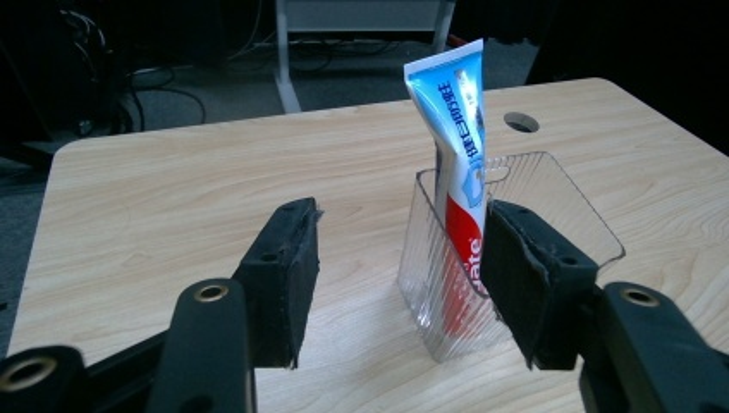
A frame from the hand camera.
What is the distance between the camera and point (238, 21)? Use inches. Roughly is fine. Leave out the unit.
67
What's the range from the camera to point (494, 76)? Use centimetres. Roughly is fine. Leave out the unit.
202
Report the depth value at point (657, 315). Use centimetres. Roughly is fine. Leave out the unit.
6
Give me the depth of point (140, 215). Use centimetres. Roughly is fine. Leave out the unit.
34
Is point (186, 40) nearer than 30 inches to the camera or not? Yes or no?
no
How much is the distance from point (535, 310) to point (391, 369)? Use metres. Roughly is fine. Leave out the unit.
0.22
